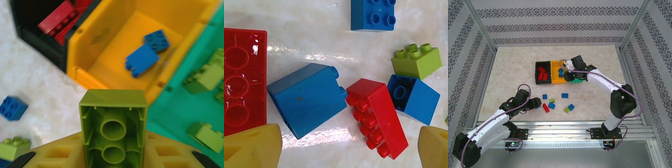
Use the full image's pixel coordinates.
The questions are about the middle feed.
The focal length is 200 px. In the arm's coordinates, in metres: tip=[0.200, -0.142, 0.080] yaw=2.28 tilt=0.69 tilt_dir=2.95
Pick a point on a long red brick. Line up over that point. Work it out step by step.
Long red brick: pixel (233, 83)
Spot straight below the gripper: (317, 114)
Gap right in the image ≈ -0.046 m
Gap up in the image ≈ 0.021 m
Image right, in the arm's axes = (cos(yaw), sin(yaw)) = (cos(2.28), sin(2.28)) = (-0.651, 0.759)
Image up, in the arm's axes = (-sin(yaw), cos(yaw)) = (-0.759, -0.651)
Move = gap right · image right + gap up · image up = -0.046 · (-0.651, 0.759) + 0.021 · (-0.759, -0.651) = (0.014, -0.049) m
New position = tip + move = (0.200, -0.142) + (0.014, -0.049) = (0.214, -0.191) m
Length of the move = √(0.014² + (-0.049)²) = 0.051 m
Lined up before the move (within 0.02 m)? 0.051 ≥ 0.02, so no
